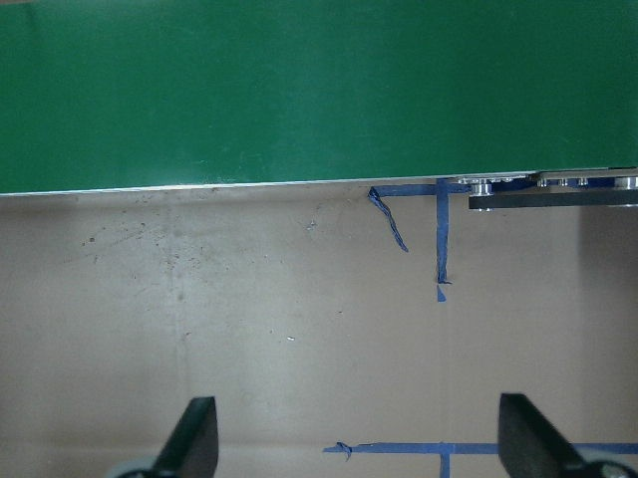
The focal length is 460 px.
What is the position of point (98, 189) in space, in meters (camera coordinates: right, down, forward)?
(-0.173, -0.038, 0.361)

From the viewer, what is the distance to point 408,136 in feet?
1.12

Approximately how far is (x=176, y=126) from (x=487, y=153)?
233mm

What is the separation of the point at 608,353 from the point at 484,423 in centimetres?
12.7

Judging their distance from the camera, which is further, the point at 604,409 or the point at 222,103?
the point at 604,409

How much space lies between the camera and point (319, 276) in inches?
16.91

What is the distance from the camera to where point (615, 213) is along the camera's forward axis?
0.40 m

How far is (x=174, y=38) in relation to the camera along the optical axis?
351mm

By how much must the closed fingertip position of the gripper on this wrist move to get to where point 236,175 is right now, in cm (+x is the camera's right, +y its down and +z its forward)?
(-7.6, -10.6, 19.1)

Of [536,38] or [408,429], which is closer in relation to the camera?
[536,38]

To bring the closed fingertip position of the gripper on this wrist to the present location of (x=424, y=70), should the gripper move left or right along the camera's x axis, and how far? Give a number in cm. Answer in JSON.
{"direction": "right", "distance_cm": 6.3}

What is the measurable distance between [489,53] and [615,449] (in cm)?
36.8

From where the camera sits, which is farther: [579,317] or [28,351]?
[28,351]

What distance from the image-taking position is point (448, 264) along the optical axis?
0.42 metres

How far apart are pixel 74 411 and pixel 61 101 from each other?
0.30 m

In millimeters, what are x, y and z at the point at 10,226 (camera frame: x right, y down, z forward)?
(-303, -12, 451)

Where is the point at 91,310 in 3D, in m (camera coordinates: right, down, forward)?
(-0.224, 0.069, 0.451)

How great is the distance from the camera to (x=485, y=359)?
0.42m

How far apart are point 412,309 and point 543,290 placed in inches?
4.61

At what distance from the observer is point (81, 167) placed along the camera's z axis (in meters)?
0.36

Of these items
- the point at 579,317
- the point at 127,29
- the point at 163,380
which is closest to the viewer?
the point at 127,29

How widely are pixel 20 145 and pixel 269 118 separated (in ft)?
0.67

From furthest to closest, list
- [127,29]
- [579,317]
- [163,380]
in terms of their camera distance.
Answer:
[163,380] → [579,317] → [127,29]

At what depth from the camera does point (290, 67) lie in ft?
1.13

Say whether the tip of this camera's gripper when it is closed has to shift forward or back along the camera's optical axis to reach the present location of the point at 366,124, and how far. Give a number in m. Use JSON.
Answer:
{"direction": "forward", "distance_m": 0.183}

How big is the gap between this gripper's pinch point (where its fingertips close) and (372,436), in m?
0.31

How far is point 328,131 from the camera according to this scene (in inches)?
13.59
